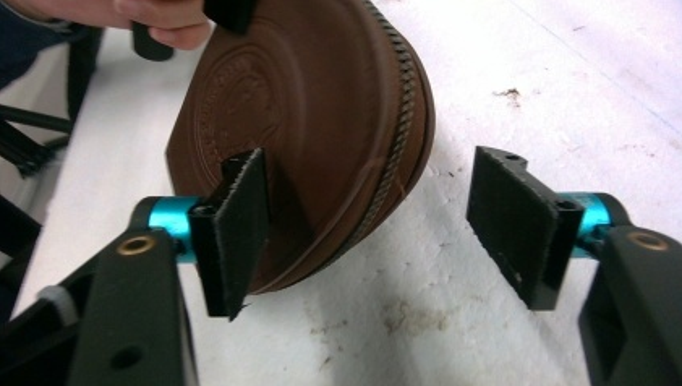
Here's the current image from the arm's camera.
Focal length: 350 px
Say which is nearer to the lens: the spot at pixel (520, 313) or the spot at pixel (331, 276).
Answer:
The spot at pixel (520, 313)
Say which is nearer to the lens: the spot at pixel (405, 308) or the spot at pixel (78, 167).
Answer:
The spot at pixel (405, 308)
Say which is nearer to the lens: the spot at pixel (169, 21) or the spot at pixel (587, 247).
Answer:
The spot at pixel (587, 247)
How far is the spot at pixel (302, 240) from where the picture was taken?
Answer:
3.9 inches
The spot at pixel (302, 240) and the spot at pixel (78, 167): distance?
Answer:
7.9 inches
